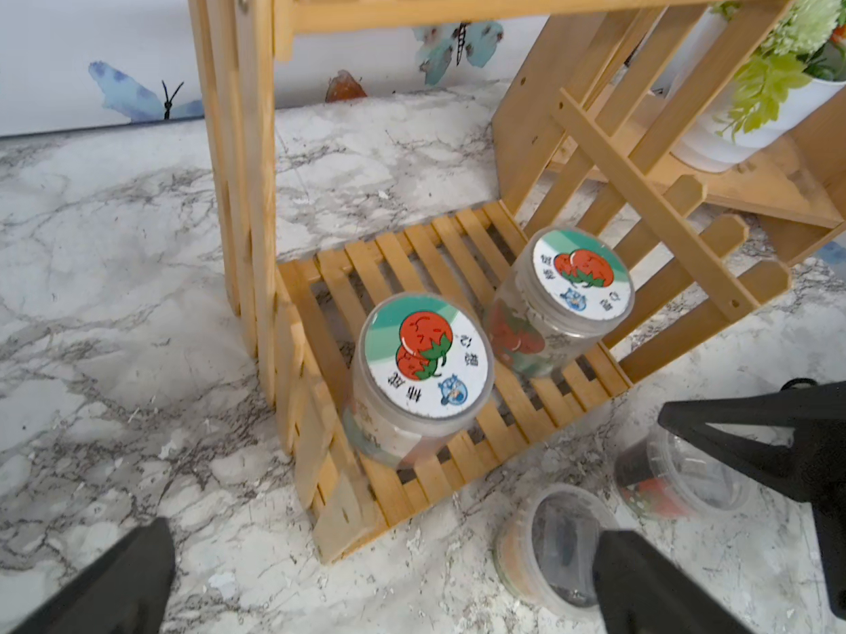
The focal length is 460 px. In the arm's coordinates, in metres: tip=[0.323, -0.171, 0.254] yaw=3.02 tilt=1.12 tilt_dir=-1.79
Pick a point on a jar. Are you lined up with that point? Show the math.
Jar: at (423, 361)
Spot straight below the gripper: (308, 620)
Error right in the picture ≈ 0.049 m
Error up in the picture ≈ 0.112 m
Picture right, in the arm's axes = (cos(yaw), sin(yaw)) = (cos(3.02), sin(3.02)) = (-0.993, 0.121)
Picture up, in the arm's axes = (-sin(yaw), cos(yaw)) = (-0.121, -0.993)
Move = error right × picture right + error up × picture up = 0.049 × (-0.993, 0.121) + 0.112 × (-0.121, -0.993) = (-0.062, -0.105) m
Goal = tip + move = (0.323, -0.171) + (-0.062, -0.105) = (0.261, -0.276) m
Length of the move = √((-0.062)² + (-0.105)²) = 0.122 m
Lined up (within 0.02 m)? 0.122 ≥ 0.02, so no
